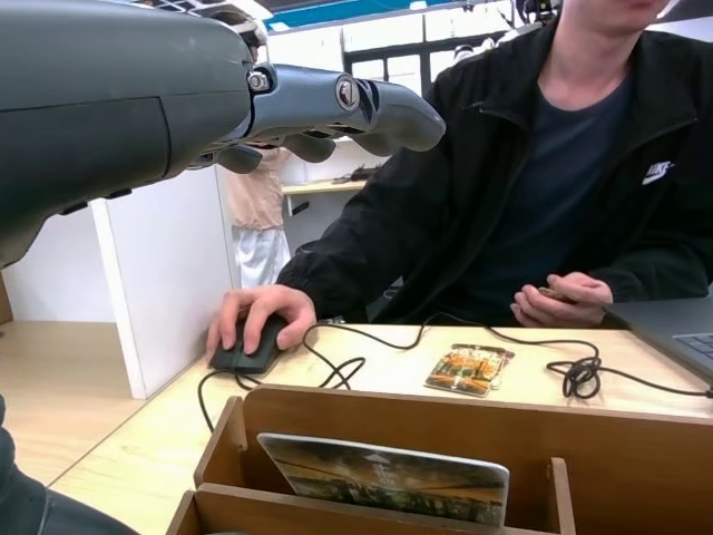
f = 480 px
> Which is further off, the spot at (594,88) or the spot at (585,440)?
spot at (594,88)
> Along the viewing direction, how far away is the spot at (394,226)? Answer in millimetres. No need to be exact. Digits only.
766
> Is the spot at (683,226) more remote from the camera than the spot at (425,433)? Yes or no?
Yes
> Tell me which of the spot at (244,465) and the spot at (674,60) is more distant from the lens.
spot at (674,60)
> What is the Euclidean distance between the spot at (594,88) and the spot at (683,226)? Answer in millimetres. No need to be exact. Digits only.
244
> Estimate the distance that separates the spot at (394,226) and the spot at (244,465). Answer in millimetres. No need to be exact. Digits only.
624
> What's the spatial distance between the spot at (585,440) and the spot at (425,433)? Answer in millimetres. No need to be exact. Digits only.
43
